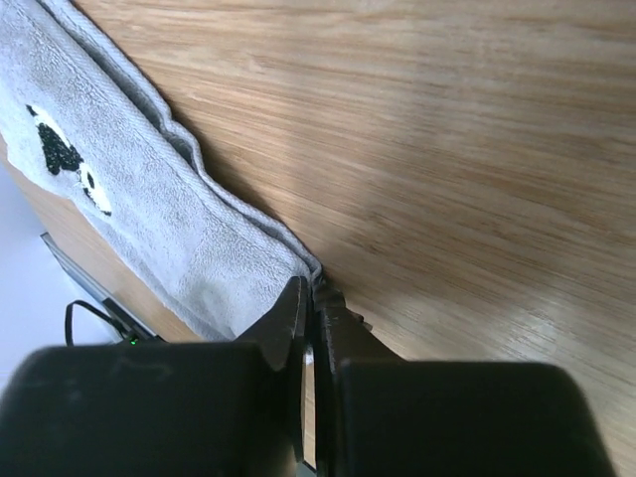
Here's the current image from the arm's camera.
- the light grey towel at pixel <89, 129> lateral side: left
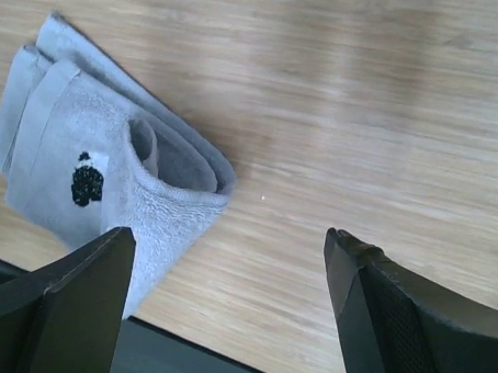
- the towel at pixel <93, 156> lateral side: left
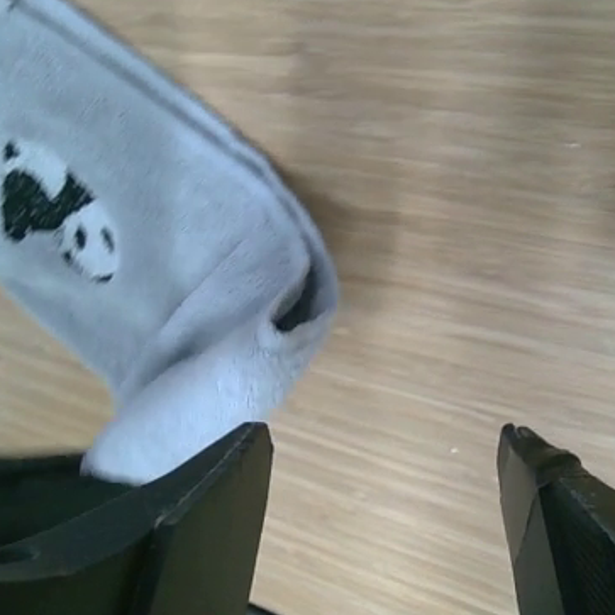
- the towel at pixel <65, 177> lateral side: left
